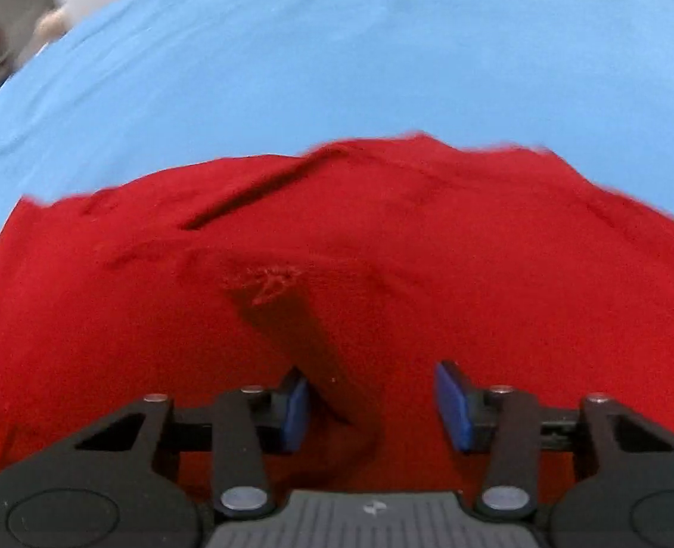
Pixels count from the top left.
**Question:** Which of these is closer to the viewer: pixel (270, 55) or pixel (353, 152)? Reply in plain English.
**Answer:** The closer one is pixel (353, 152).

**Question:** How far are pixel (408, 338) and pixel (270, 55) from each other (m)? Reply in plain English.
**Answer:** roughly 0.288 m

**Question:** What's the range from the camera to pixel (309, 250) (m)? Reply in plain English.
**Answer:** I'd say 0.191 m.

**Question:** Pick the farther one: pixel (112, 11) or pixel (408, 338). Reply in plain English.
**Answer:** That's pixel (112, 11).

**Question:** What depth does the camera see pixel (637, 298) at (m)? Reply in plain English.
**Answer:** Close to 0.153 m.

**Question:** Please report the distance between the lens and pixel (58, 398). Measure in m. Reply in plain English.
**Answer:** It's about 0.143 m away.

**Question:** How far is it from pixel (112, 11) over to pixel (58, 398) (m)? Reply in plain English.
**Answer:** Straight line: 0.622 m.

